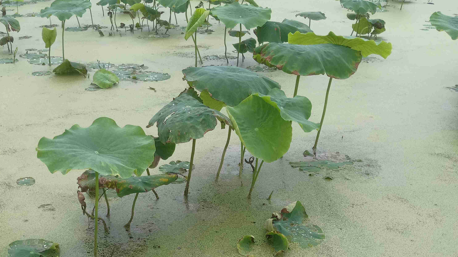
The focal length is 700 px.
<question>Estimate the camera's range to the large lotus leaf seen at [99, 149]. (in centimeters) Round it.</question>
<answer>257 cm.</answer>
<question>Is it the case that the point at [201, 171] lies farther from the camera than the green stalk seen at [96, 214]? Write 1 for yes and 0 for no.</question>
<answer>1</answer>
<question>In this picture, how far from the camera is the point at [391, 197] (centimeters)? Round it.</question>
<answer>310 cm.</answer>
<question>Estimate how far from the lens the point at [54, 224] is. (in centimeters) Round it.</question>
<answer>288 cm.</answer>
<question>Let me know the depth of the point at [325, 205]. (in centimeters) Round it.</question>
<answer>303 cm.</answer>
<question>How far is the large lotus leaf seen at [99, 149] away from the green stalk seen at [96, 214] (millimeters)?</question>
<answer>244 mm.</answer>
